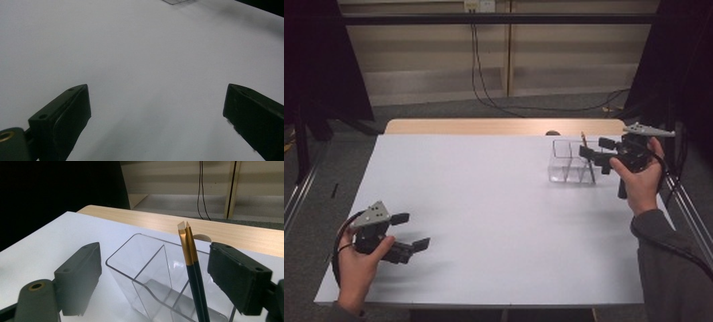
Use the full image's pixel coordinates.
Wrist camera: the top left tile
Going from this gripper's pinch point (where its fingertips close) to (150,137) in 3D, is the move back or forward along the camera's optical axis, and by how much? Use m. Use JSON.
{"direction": "forward", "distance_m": 0.027}

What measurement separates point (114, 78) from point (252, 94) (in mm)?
143

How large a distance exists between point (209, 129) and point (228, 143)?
22 millimetres

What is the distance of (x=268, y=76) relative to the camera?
0.242 m

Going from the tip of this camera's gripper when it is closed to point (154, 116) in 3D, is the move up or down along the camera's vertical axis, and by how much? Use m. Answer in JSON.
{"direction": "down", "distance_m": 0.032}

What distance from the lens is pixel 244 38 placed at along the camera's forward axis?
324mm

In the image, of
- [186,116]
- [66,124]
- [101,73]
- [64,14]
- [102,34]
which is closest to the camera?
[66,124]

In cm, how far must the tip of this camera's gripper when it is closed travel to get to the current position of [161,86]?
7.6

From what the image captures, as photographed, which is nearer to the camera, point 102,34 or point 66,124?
point 66,124

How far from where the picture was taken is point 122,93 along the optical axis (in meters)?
0.170

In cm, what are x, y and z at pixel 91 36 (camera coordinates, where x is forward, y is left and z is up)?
(23.4, 8.2, 7.1)

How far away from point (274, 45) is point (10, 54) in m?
0.490

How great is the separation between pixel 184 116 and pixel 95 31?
0.197 meters

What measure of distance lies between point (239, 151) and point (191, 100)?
68 mm

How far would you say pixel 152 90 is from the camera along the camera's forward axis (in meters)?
0.181

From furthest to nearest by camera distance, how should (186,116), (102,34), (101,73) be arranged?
1. (102,34)
2. (101,73)
3. (186,116)

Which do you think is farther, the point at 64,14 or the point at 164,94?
the point at 64,14

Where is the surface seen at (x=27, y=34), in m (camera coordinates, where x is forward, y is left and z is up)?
(0.214, 0.169, 0.069)

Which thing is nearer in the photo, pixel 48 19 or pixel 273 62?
pixel 48 19

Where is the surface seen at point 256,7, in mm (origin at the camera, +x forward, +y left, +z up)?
(538, -425, 271)

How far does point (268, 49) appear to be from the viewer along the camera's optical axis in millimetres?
308

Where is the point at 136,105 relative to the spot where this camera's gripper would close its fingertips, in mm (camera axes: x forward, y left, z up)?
(48, 15, -20)

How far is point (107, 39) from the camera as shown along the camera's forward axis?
23.7 centimetres

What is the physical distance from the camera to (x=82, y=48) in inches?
8.30

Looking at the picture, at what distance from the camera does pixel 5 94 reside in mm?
146

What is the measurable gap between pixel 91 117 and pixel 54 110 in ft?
0.289

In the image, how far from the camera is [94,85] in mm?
171
